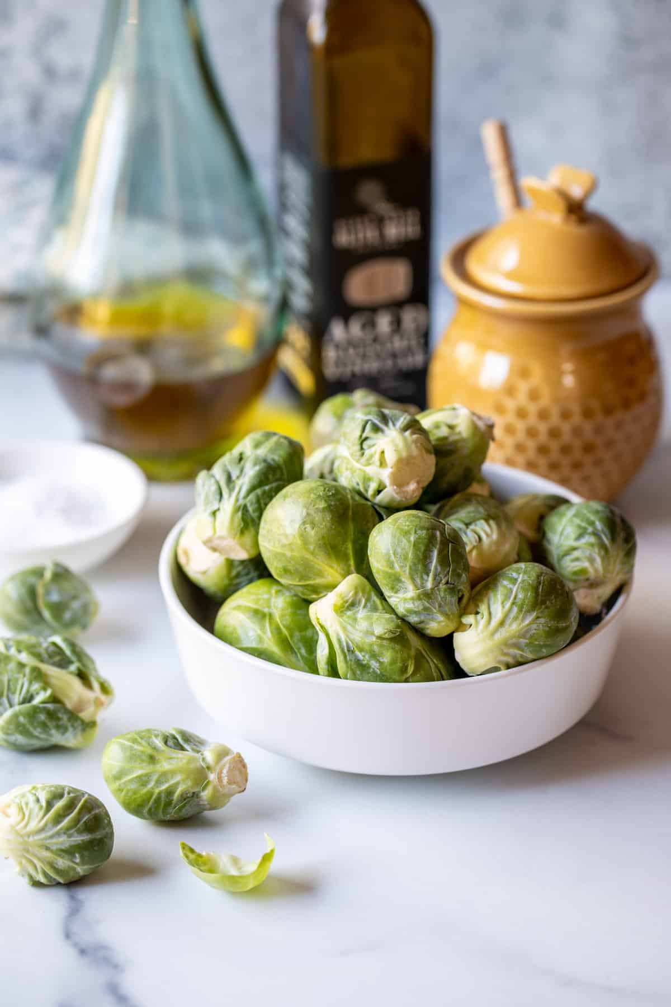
**Question:** How far is the black bottle label located at (356, 277) from me, looking through this camera?
**Answer:** 81.7 centimeters.

**Question:** Can you tell how far the white ceramic bowl located at (393, 706) is from the camera?
**Answer:** 58.7 centimeters.

**Question:** Let me know the depth of the mustard yellow ceramic honey pot located at (556, 337).
**Answer:** 74.4 centimeters.

**Question:** Given the bowl of brussels sprouts located at (392, 595) and the honey pot lid located at (556, 245), return the one closer to the camera.
**Answer:** The bowl of brussels sprouts.

**Question:** Which lies at a shorter distance from the camera: point (594, 729) or point (511, 371)?
**Answer:** Point (594, 729).

**Question:** depth of the brussels sprout located at (171, 773)
**Answer:** 59.5 centimeters.

**Question:** How far is the mustard yellow ceramic honey pot located at (556, 337) away from the bowl of brussels sprouts located at (392, 595)?
**Answer:** 19.5 centimeters.

**Question:** So how far away from us is point (648, 768) in this picture?
**Answer:** 63.3 centimeters.

